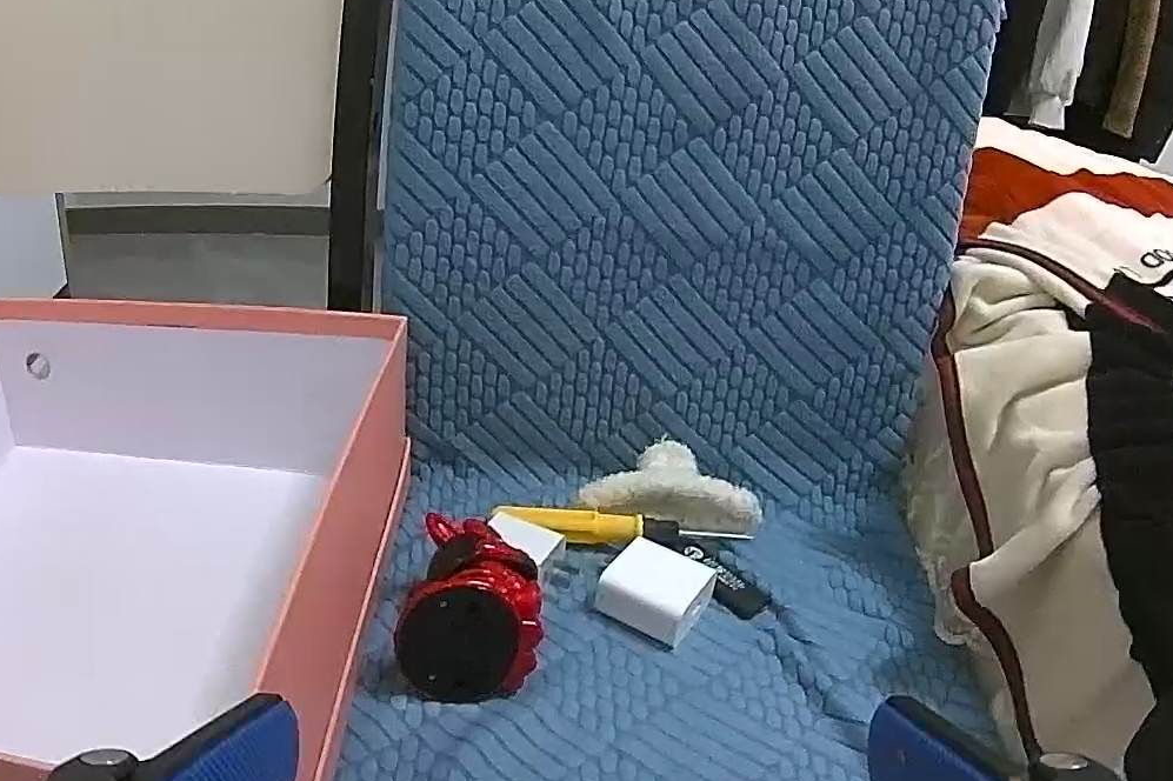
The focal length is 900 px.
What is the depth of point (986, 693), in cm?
47.4
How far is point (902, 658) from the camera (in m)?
0.494
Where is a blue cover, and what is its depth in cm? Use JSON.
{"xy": [701, 12], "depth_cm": 44.8}
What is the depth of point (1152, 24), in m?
1.295
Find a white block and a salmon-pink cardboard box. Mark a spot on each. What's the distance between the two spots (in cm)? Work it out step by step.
White block: pixel (655, 591), depth ≈ 48.2 cm
Salmon-pink cardboard box: pixel (93, 521), depth ≈ 50.0 cm
Gap across the image ≈ 34.9 cm
Depth gap = 50.0 − 48.2 = 1.8 cm
Distance = √(gap across the image² + depth gap²) = √(34.9² + 1.8²) = 34.9 cm
